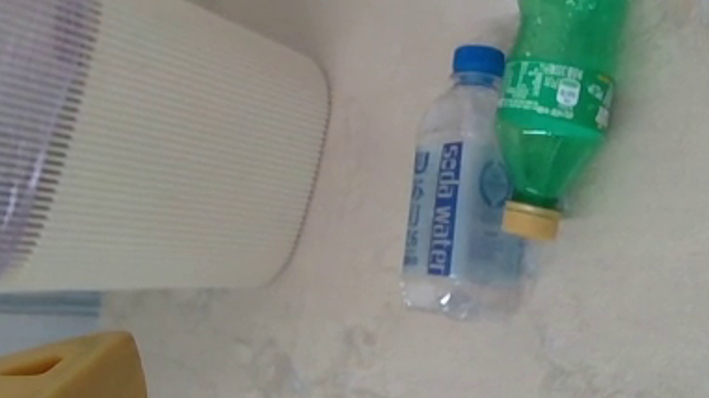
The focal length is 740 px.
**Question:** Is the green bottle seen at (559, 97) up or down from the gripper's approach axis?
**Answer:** down

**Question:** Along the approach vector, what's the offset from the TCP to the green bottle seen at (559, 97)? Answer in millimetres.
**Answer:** 275 mm

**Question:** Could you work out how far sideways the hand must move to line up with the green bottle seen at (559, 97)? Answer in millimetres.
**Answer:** right by 65 mm

